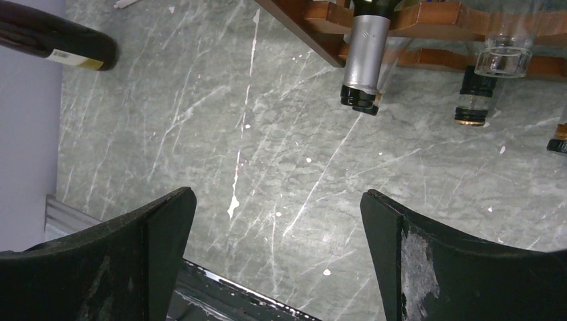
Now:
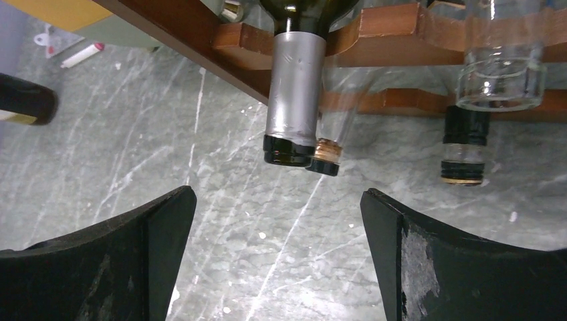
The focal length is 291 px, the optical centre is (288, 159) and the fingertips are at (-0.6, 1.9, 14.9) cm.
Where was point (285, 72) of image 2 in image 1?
[361, 43]
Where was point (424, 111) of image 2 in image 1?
[448, 67]
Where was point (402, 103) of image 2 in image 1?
[432, 62]
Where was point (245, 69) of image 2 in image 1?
[318, 32]
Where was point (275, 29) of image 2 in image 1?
[355, 11]
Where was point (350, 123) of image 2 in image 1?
[389, 74]
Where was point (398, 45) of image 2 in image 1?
[442, 29]
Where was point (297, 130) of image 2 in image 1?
[367, 84]
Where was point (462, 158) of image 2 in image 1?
[472, 105]
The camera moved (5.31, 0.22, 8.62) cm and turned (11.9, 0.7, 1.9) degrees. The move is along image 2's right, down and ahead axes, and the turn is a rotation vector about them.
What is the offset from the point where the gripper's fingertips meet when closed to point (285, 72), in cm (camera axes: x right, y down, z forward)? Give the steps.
Match in image 1: (361, 43)
Lens distortion: small
Corrected for the turn = (361, 43) rotated by (-11.9, -0.7, -1.9) degrees = (350, 107)
Parallax in x = 350 − 285 = 65 px
Pixels from centre = 350 − 288 = 62 px
Depth = (focal length × move right − pixels from centre × move ahead) ÷ parallax = (291 × 5.31 − 62 × 8.62) ÷ 65 = (1545.21 − 534.44) ÷ 65 = 1010.77 ÷ 65 = 15.6 cm
Right of the camera = (x − centre x) × depth ÷ focal length = (285 − 288) × 15.6 ÷ 291 = -0.2 cm
Down from the camera = (y − centre y) × depth ÷ focal length = (72 − 159) × 15.6 ÷ 291 = -4.7 cm
Offset = (right, down, depth) − fingertips = (-0.2, -4.7, 15.6) − (-0.6, 1.9, 14.9) = (0.4, -6.6, 0.7) cm
Between the fingers? no
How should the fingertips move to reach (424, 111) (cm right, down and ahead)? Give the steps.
Match in image 1: (448, 67)
Lens distortion: small
Corrected for the turn = (448, 67) rotated by (-11.9, -0.7, -1.9) degrees = (435, 126)
Parallax in y = 126 − 111 = 15 px
Pixels from centre = 126 − 159 = -33 px
Depth = (focal length × move down − pixels from centre × move ahead) ÷ parallax = (291 × 0.22 − (-33) × 8.62) ÷ 15 = (64.02 − (-284.46)) ÷ 15 = 348.48 ÷ 15 = 23.2 cm
Right of the camera = (x − centre x) × depth ÷ focal length = (424 − 288) × 23.2 ÷ 291 = 10.8 cm
Down from the camera = (y − centre y) × depth ÷ focal length = (111 − 159) × 23.2 ÷ 291 = -3.8 cm
Offset = (right, down, depth) − fingertips = (10.8, -3.8, 23.2) − (-0.6, 1.9, 14.9) = (11.4, -5.7, 8.3) cm
Between the fingers? no
